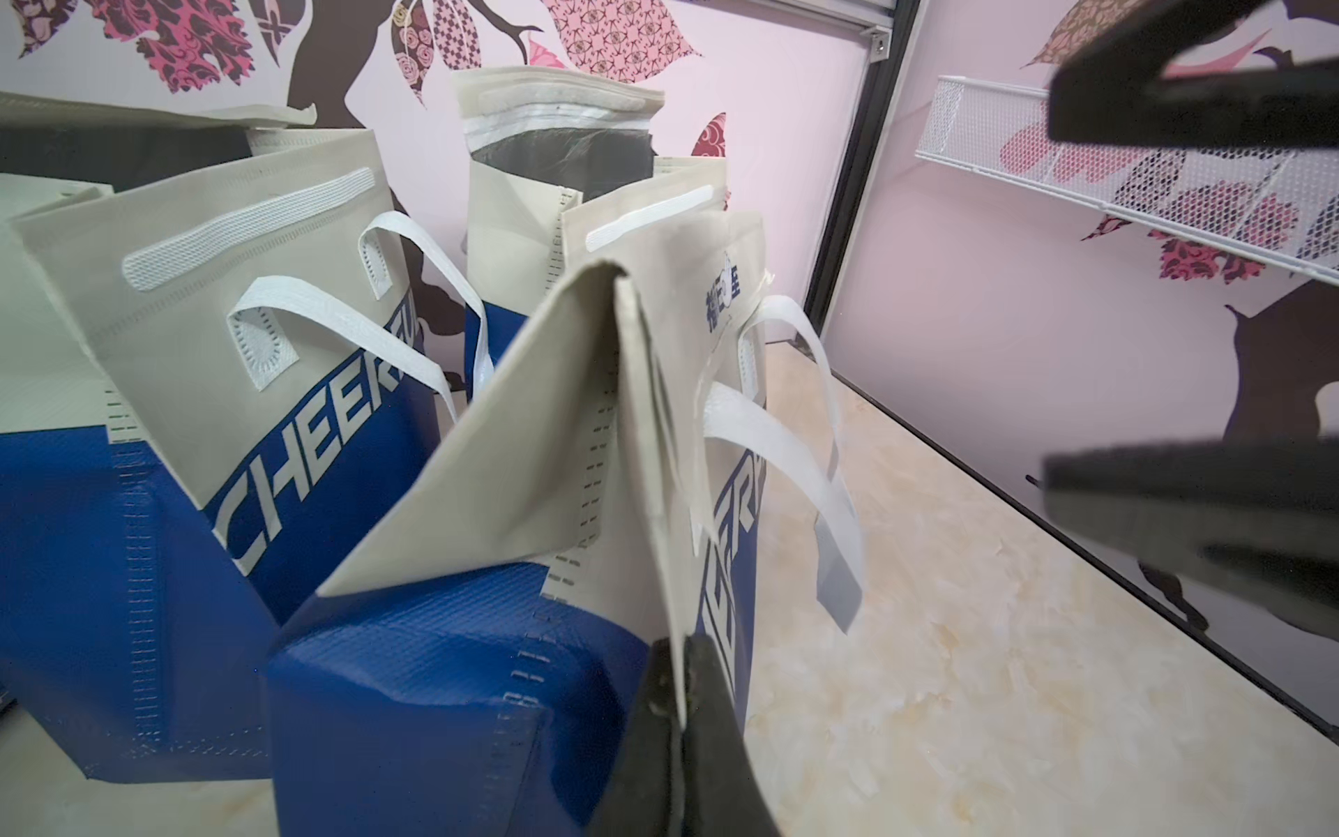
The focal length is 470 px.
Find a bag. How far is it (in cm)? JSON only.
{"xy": [262, 437], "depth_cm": 17.6}
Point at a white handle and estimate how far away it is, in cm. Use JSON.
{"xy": [290, 294], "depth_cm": 17.7}
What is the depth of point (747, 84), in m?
0.571
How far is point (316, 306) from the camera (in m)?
0.181
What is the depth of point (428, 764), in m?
0.090
